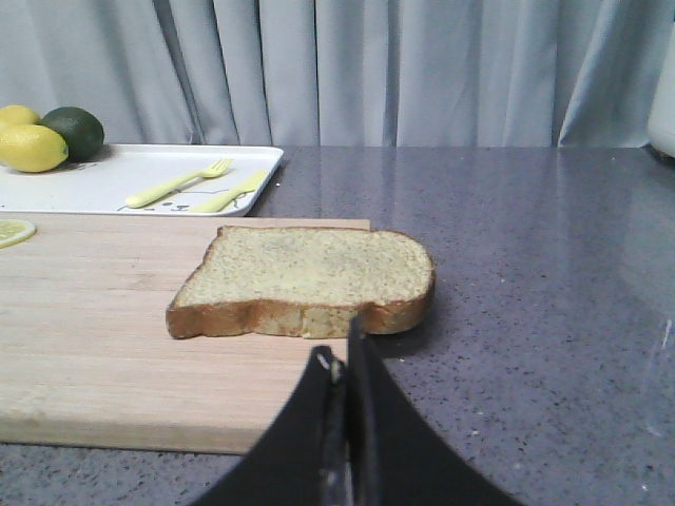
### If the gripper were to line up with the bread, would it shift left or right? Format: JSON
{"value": "left"}

